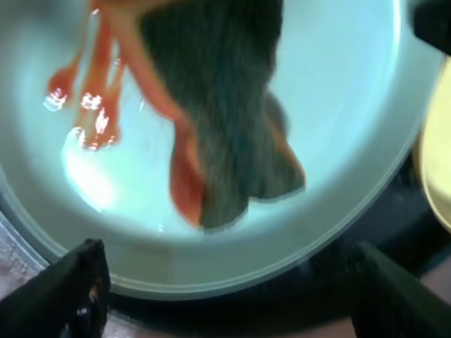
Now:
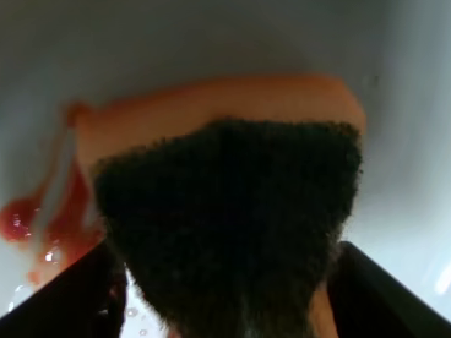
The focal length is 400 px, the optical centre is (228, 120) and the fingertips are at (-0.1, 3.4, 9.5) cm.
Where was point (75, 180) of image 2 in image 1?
[98, 50]
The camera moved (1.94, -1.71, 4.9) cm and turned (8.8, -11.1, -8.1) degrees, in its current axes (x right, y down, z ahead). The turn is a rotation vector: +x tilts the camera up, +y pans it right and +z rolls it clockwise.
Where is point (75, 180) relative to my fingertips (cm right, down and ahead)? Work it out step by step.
Match in image 1: (98, 50)
Lens distortion: small
With the camera's turn undone = (98, 50) rotated by (-8.8, 11.1, 8.1) degrees = (187, 102)
Shift in x = 187 − 75 = 112 px
Pixels from centre = 187 − 228 = -41 px
Depth = (focal length × move right − pixels from centre × move ahead) / shift = (400 × 1.94 − (-41) × 4.9) / 112 = (776 − (-200.9)) / 112 = 976.9 / 112 = 8.7 cm
Right of the camera = (x − centre x) × depth / focal length = (75 − 228) × 8.7 / 400 = -3.3 cm
Down from the camera = (y − centre y) × depth / focal length = (180 − 120) × 8.7 / 400 = 1.3 cm
Offset = (right, down, depth) − fingertips = (-3.3, 1.3, 8.7) − (-0.1, 3.4, 9.5) = (-3.2, -2.1, -0.8) cm
Between the fingers? no
